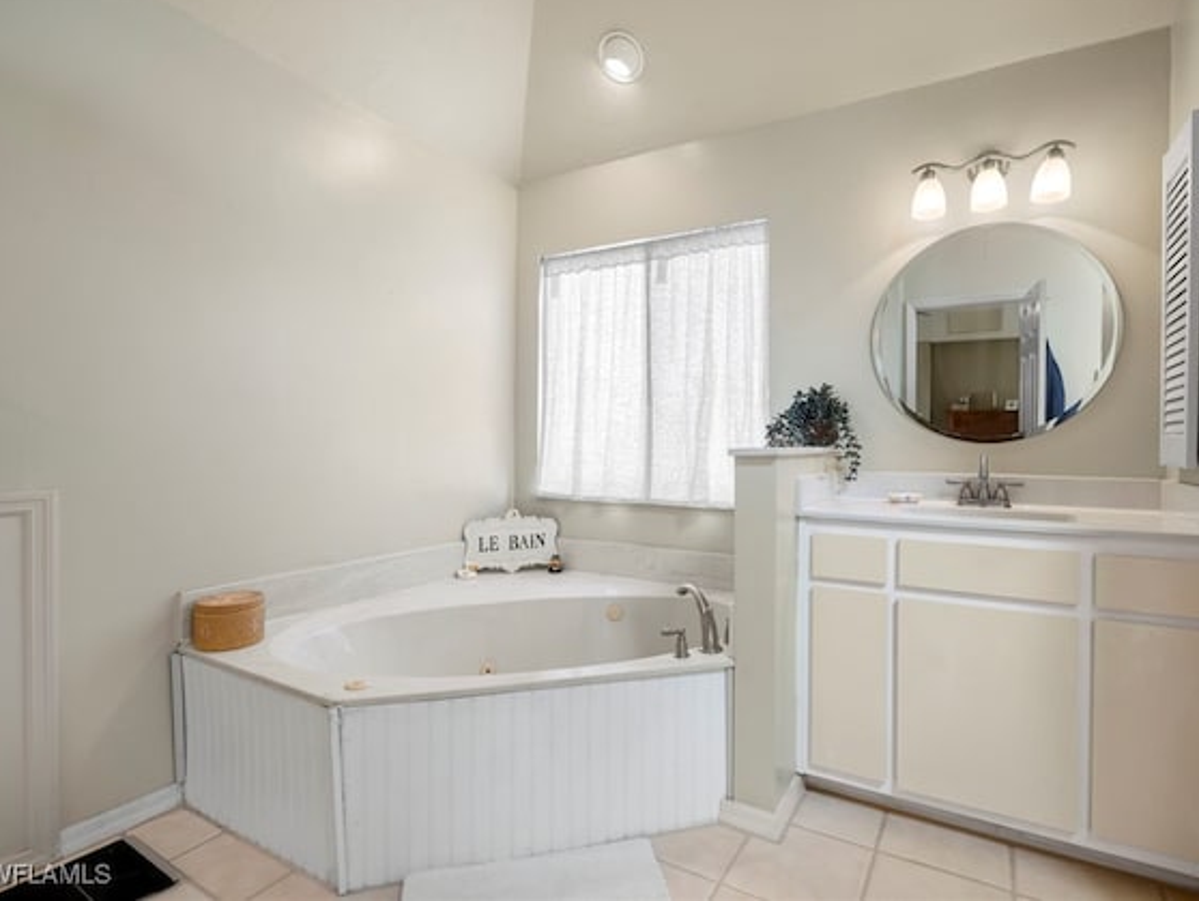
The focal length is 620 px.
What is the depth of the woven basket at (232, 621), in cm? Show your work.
Edges: (189, 621), (265, 621)
Physical span ≈ 24.0 cm
Span in pixels = 265 − 189 = 76 px
Distance from the camera = focal length × physical span / span in pixels = 620 × 24.0 / 76 = 195.8 cm
